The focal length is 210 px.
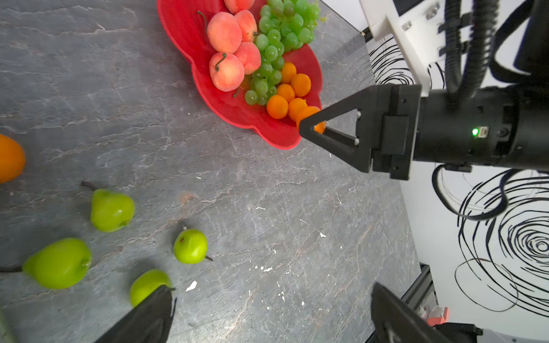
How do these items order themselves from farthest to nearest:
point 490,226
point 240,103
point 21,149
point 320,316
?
1. point 490,226
2. point 320,316
3. point 240,103
4. point 21,149

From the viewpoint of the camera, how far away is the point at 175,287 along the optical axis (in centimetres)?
20.5

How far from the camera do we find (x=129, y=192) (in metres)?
0.20

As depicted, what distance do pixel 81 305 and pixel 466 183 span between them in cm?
78.6

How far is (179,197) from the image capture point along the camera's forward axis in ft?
0.74

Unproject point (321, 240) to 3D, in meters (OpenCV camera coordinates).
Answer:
(0.079, 0.108, 0.359)

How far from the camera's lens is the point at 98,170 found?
0.604 ft

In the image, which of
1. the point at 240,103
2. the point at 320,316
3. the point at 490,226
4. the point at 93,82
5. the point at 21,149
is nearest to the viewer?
the point at 21,149

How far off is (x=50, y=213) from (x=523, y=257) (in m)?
0.85

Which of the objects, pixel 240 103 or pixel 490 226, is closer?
pixel 240 103

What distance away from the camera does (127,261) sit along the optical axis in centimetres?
18.4

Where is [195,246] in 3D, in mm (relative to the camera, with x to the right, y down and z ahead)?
(-73, 65, 197)

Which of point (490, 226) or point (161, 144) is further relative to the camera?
point (490, 226)

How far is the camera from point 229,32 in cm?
25.1

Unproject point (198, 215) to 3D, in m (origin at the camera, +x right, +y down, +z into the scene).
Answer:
(-0.084, 0.045, 0.233)

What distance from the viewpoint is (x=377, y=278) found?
451 millimetres

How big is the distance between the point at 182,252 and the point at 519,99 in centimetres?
27.6

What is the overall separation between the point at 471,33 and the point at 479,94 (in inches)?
2.26

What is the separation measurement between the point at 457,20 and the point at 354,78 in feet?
1.49

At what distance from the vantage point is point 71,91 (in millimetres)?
183

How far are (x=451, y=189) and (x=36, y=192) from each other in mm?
805

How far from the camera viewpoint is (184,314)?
20.5 cm
